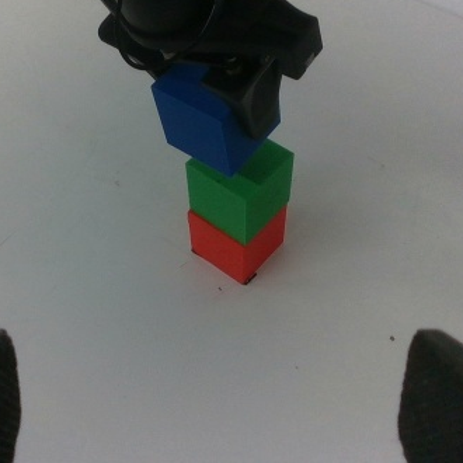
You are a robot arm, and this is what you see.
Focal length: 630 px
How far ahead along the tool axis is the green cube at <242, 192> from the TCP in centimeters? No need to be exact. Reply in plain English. Counting only the direction the gripper points, the green cube at <242, 192> is ahead of the jaw tips by 26 cm.
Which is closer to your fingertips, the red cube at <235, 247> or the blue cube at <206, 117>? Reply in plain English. Comparing the red cube at <235, 247> with the blue cube at <206, 117>, the fingertips are nearer to the blue cube.
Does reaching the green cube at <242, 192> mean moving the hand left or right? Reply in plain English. The side of the gripper that the green cube at <242, 192> is on is the right.
